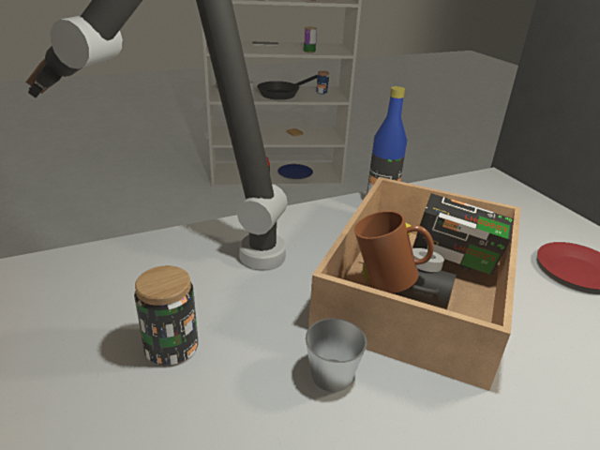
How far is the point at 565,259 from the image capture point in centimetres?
104.5

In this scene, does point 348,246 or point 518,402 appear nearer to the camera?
point 518,402

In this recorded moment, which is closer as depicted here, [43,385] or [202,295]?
[43,385]

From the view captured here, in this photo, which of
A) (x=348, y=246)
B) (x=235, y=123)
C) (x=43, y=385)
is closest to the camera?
(x=43, y=385)

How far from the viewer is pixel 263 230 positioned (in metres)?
0.924

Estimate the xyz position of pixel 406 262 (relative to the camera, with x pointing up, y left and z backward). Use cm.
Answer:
(-6.2, -17.7, -80.5)

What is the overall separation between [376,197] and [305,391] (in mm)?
483

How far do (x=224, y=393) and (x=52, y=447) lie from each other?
23.1cm

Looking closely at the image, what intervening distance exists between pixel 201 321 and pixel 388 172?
0.546 meters

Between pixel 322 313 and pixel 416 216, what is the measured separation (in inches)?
15.62

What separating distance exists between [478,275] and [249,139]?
1.753ft

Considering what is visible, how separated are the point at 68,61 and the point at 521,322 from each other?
0.888 metres

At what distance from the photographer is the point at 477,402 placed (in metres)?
0.720

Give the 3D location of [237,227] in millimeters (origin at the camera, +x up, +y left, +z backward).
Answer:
(-5, 143, -1106)

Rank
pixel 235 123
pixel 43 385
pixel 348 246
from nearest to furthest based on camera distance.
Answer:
pixel 43 385
pixel 235 123
pixel 348 246

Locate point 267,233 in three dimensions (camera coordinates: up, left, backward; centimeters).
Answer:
(-1.8, 6.4, -95.0)

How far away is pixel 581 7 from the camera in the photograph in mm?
1118

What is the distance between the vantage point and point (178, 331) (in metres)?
0.721

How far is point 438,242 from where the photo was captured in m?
0.927

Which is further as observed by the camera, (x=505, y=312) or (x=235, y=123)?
(x=235, y=123)

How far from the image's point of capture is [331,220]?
1.148 m

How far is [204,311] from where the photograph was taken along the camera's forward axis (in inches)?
33.96

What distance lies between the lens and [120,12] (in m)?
0.750
